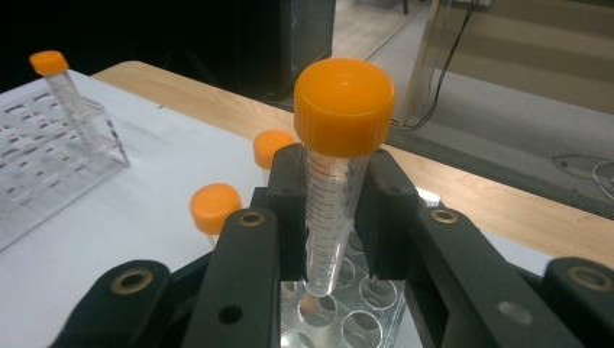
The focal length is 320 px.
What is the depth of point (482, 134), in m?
1.565
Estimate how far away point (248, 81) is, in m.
1.575
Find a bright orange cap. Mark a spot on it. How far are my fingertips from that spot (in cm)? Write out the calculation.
Where the fingertips would meet: pixel (331, 192), depth ≈ 11.2 cm
Bright orange cap: pixel (343, 89), depth ≈ 5.6 cm
Forward = object depth - fingertip depth = 5.6 - 11.2 = -5.6 cm
Right of the fingertips ≈ -0.2 cm
Down from the fingertips ≈ -2.2 cm
Total distance = √(forward² + right² + down²) = √((-5.6)² + (-0.2)² + (-2.2)²) = 6.0 cm
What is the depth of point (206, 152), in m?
0.352
